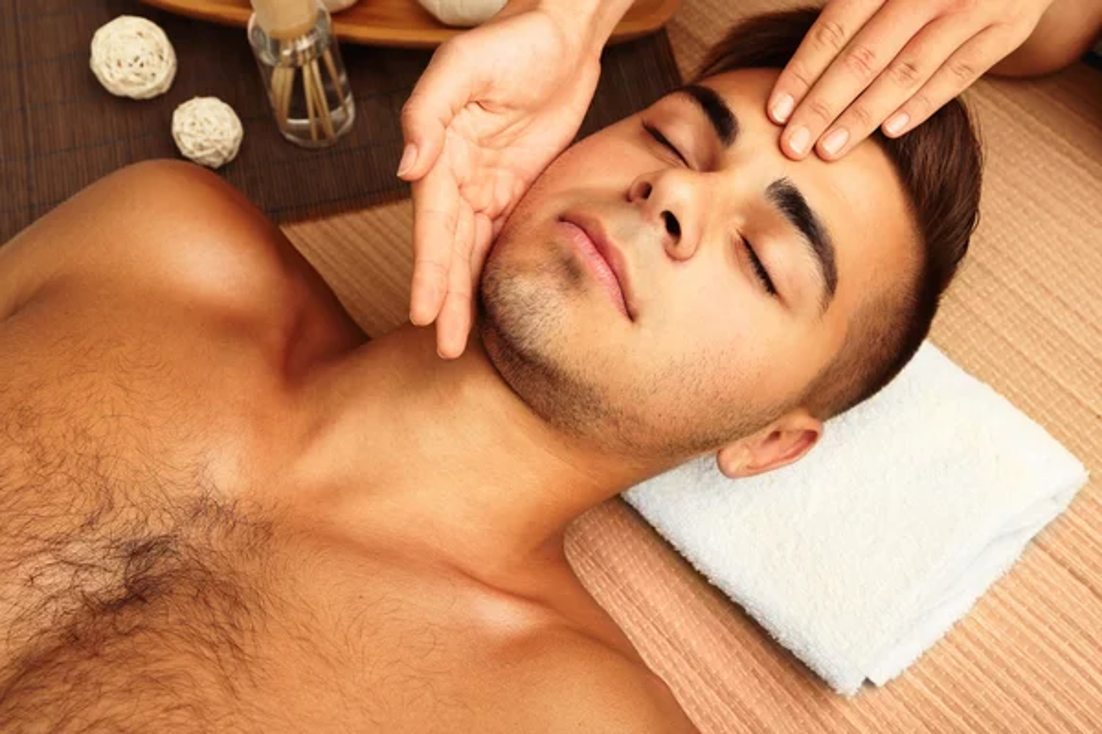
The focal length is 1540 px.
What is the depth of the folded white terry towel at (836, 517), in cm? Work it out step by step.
Edges: (745, 613), (979, 380)
Physical size ≈ 17.1 cm
Size in pixels = sqrt((979 - 745)^2 + (613 - 380)^2) = 330 px
Depth = focal length * physical size / size in pixels = 1540 * 17.1 / 330 = 79.8 cm
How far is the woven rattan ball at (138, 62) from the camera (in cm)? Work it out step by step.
Edges: (89, 57), (176, 57)
Physical size ≈ 5.3 cm
Size in pixels = 176 - 89 = 87 px
Depth = focal length * physical size / size in pixels = 1540 * 5.3 / 87 = 93.8 cm
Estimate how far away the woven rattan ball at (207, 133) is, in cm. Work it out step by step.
Edges: (170, 133), (244, 133)
Physical size ≈ 4.3 cm
Size in pixels = 244 - 170 = 74 px
Depth = focal length * physical size / size in pixels = 1540 * 4.3 / 74 = 89.5 cm
